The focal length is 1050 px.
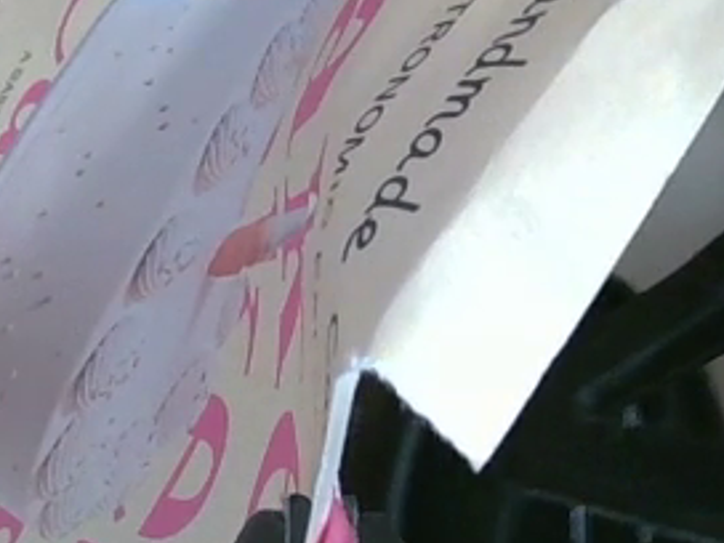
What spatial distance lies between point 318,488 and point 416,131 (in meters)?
0.041

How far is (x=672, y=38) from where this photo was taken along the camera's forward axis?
0.103 meters

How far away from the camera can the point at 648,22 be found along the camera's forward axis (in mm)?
104

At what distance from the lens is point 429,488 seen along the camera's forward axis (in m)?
0.158

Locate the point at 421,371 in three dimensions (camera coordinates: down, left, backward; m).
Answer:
(0.009, -0.005, -0.093)

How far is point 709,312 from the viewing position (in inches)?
5.65

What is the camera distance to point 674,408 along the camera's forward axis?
17.2 cm

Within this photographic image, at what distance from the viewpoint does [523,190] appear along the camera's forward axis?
0.326 feet

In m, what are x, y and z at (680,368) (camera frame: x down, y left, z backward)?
(0.013, -0.044, -0.148)

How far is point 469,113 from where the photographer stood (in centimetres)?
10.8

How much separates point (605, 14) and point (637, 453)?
0.062m

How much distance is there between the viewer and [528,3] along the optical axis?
0.375 ft

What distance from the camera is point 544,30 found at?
110mm

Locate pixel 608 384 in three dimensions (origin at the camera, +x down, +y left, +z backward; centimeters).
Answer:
(1.6, -3.4, -14.9)

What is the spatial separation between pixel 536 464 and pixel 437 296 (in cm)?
6.3

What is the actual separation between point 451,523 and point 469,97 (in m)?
0.071
